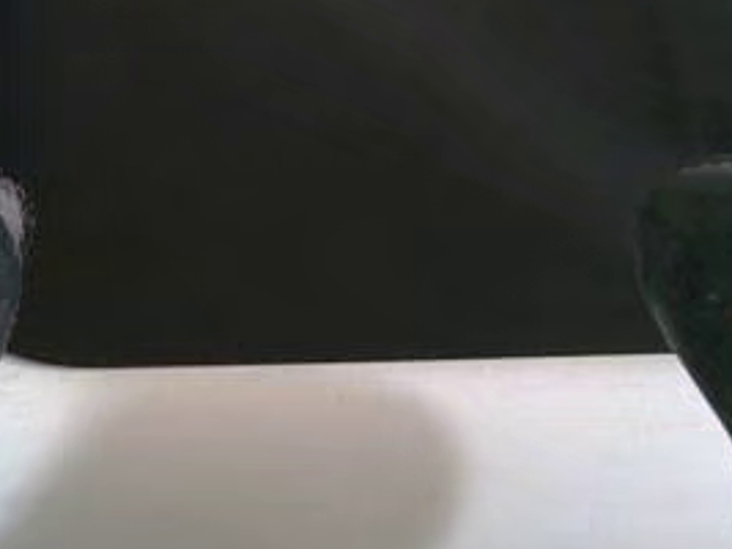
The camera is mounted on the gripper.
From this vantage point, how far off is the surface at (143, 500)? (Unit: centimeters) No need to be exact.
Looks like 12 centimeters.
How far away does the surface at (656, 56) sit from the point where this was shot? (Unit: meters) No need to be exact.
It's 0.30 meters away.
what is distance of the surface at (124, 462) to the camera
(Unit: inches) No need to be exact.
Approximately 5 inches.
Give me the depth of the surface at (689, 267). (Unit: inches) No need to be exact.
About 4 inches from the camera.
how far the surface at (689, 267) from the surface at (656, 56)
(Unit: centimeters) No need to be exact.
Somewhere around 22 centimeters.
